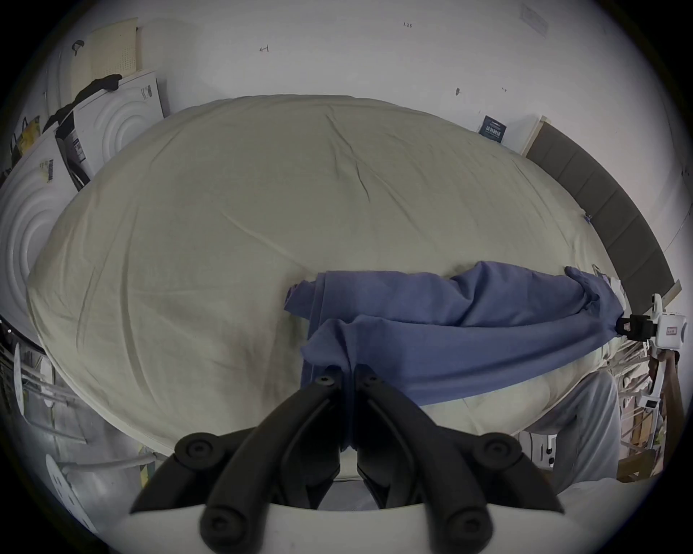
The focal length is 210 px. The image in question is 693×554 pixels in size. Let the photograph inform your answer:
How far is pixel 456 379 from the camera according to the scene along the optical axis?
0.135 m

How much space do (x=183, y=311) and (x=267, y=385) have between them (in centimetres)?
10.0

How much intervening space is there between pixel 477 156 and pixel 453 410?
636mm

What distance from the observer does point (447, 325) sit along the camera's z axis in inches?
6.26

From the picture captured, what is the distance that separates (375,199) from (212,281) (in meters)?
0.208

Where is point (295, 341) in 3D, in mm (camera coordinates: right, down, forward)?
(-39, 48, 146)

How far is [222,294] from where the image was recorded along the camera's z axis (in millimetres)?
156

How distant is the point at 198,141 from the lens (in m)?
0.322

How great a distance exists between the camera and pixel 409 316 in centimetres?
15.1

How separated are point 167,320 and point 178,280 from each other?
0.041m

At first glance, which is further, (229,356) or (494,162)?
(494,162)

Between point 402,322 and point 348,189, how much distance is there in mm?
185

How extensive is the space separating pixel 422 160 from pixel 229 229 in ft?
1.166

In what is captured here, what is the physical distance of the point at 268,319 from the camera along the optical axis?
0.152m

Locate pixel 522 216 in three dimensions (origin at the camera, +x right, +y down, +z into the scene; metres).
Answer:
(0.371, -0.130, 0.317)

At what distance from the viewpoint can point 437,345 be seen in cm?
14.1

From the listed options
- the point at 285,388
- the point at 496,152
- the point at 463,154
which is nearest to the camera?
the point at 285,388

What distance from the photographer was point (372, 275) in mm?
162

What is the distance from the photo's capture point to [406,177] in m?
0.290

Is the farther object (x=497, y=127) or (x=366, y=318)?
(x=497, y=127)

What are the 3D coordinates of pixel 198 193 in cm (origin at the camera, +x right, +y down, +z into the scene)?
(-20.6, -11.7, 22.1)

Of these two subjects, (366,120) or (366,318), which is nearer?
(366,318)

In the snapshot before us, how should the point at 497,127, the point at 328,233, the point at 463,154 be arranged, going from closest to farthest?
the point at 328,233 → the point at 463,154 → the point at 497,127
